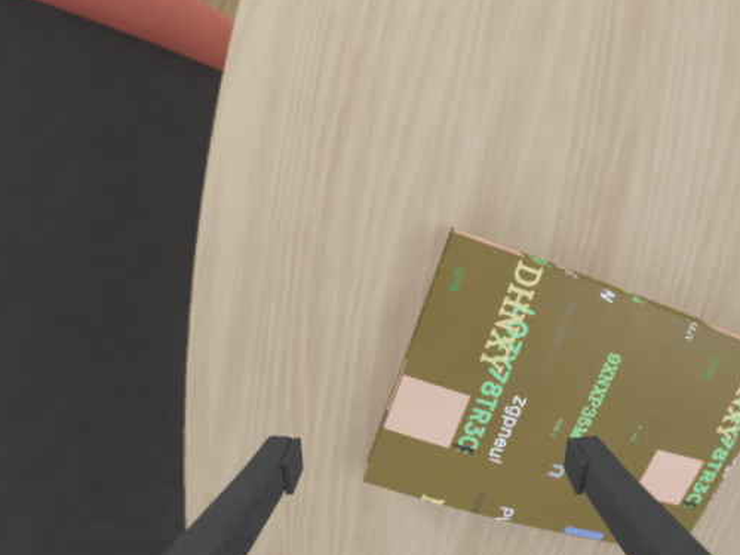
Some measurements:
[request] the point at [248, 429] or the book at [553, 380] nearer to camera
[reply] The book at [553, 380]
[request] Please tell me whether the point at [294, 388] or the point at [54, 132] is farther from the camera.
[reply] The point at [54, 132]
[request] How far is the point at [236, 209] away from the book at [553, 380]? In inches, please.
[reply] 6.7 inches
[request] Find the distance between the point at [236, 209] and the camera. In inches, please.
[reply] 9.9 inches
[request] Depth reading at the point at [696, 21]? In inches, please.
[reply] 8.1 inches
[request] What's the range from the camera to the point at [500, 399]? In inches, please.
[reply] 9.3 inches
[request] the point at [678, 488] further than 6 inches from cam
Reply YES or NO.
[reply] YES
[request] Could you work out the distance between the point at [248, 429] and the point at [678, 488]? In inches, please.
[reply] 9.3 inches
